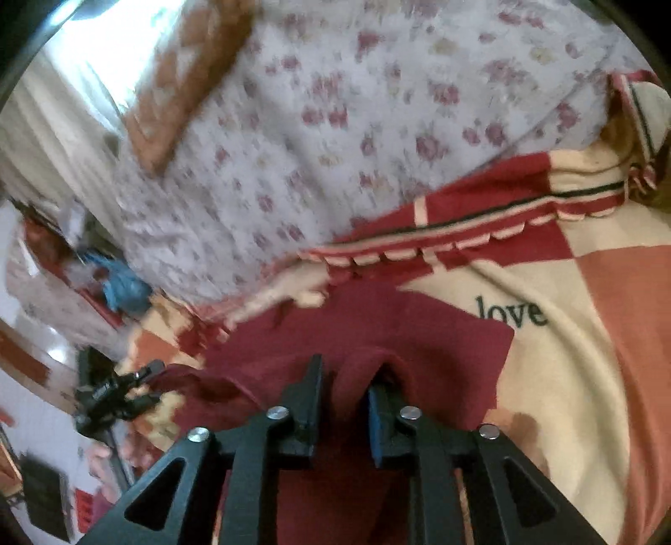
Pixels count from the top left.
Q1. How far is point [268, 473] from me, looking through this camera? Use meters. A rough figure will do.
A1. 0.05 m

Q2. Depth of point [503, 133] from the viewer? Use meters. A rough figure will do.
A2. 0.16 m

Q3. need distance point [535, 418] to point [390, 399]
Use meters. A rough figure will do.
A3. 0.10 m

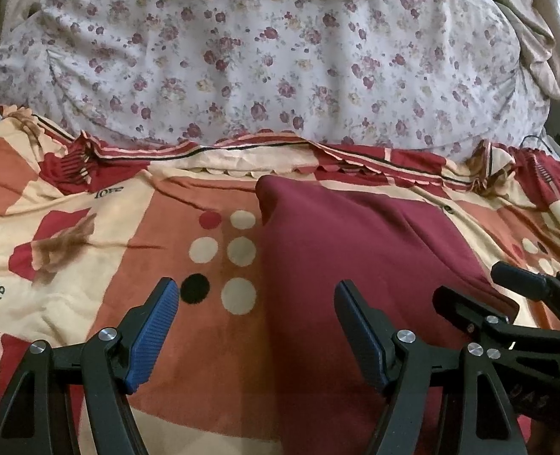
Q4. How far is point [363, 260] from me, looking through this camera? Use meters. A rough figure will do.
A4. 0.18 m

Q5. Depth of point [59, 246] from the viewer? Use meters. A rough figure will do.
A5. 0.22 m

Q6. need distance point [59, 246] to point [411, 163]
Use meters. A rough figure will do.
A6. 0.55 m

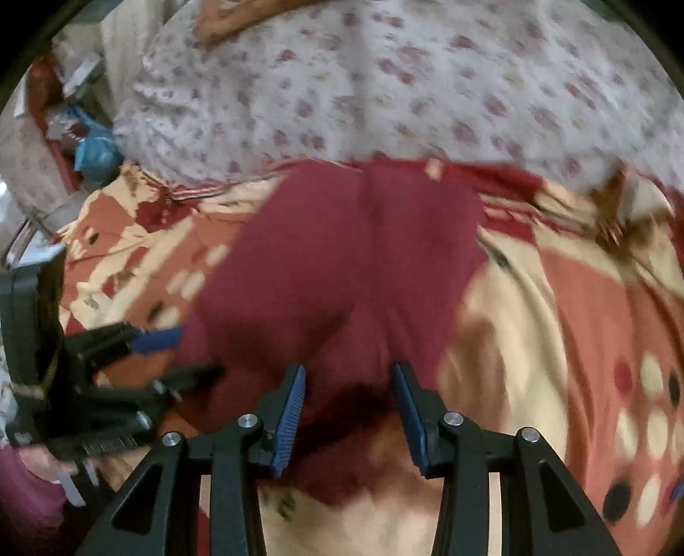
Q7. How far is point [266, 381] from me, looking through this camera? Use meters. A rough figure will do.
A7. 0.14 m

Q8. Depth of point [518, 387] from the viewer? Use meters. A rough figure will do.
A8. 0.14 m

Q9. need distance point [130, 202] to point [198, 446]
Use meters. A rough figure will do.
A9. 0.64 m

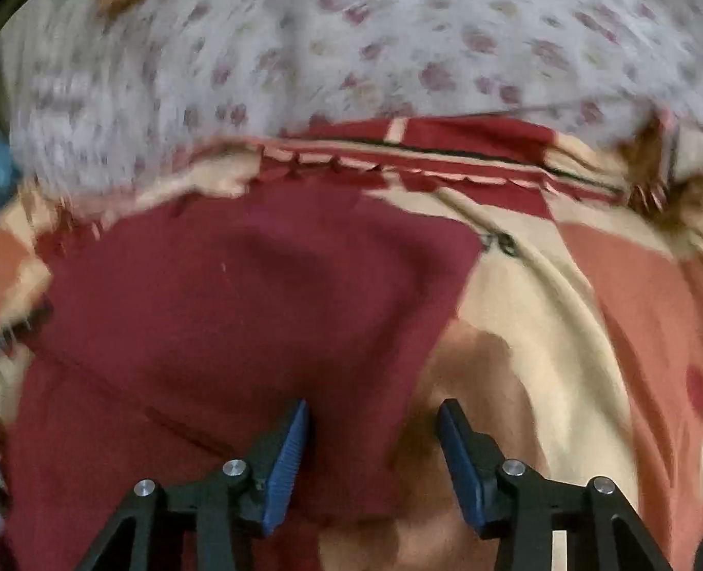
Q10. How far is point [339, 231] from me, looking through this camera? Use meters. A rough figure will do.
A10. 0.17 m

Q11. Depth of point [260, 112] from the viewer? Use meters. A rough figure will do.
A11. 0.27 m

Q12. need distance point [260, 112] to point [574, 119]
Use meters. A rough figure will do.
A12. 0.30 m

